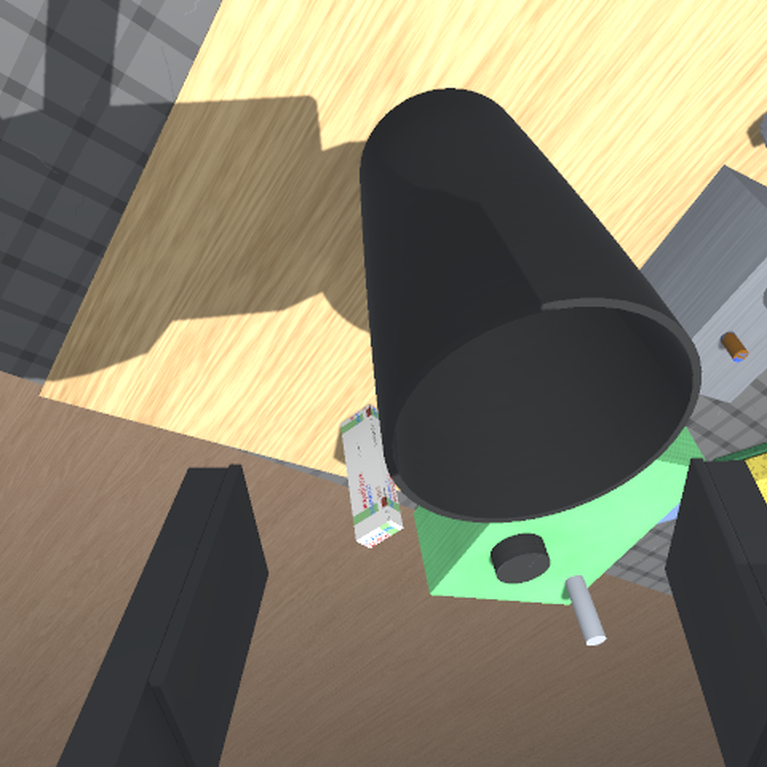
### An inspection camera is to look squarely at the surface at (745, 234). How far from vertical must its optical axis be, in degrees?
90 degrees

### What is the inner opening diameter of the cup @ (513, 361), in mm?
75 millimetres

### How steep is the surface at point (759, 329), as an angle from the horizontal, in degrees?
0 degrees

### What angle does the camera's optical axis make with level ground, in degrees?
45 degrees

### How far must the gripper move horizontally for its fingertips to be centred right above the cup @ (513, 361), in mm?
62 millimetres

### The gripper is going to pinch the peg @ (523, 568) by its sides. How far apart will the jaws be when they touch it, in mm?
28 millimetres

